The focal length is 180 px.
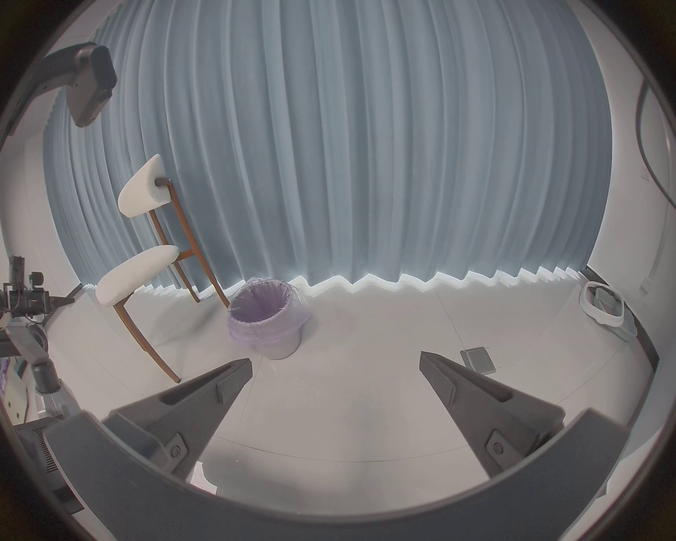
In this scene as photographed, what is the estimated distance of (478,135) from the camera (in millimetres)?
523

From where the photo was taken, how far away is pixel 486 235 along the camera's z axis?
0.777 meters

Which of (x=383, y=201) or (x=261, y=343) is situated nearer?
(x=261, y=343)

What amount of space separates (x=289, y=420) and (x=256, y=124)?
106.0 centimetres

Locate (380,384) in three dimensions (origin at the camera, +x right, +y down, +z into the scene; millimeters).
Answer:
(143, 373, 536)

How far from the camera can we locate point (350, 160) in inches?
24.97

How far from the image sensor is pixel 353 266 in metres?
0.921

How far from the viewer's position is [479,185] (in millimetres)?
645

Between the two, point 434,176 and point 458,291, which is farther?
point 458,291

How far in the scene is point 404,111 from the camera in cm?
52.0

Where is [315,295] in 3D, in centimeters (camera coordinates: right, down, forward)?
(-11.5, 12.9, 96.0)

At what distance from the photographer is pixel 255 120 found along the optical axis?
1.865 feet

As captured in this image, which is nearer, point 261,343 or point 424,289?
point 261,343

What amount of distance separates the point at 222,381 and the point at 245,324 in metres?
0.479

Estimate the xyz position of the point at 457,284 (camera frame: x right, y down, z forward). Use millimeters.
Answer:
(687, 77, 929)

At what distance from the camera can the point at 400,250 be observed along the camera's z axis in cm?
86.0

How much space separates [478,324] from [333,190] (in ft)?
2.918

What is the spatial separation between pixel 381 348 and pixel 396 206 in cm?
58.3

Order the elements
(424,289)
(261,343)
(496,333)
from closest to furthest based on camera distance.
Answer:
1. (261,343)
2. (496,333)
3. (424,289)

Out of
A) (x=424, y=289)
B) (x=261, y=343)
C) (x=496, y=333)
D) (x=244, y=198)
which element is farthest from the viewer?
(x=424, y=289)

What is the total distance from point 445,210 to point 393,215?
247mm

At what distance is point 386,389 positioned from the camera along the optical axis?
52.0 centimetres

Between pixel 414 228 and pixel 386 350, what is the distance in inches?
21.93
